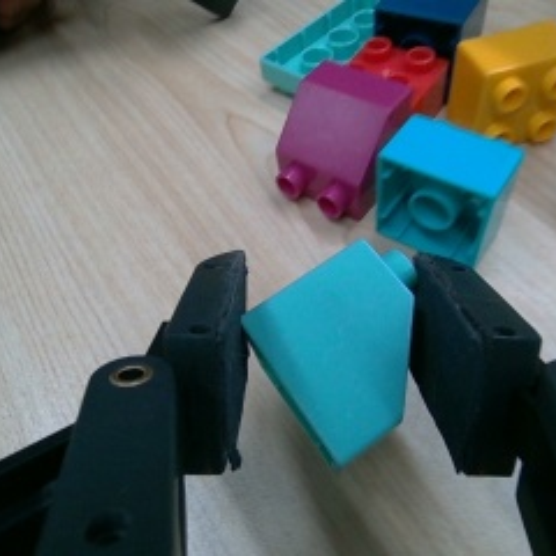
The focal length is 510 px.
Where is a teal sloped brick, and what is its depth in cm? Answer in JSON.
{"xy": [337, 341], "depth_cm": 9.1}
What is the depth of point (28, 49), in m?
0.250
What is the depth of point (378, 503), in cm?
11.1
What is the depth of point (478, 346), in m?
0.072
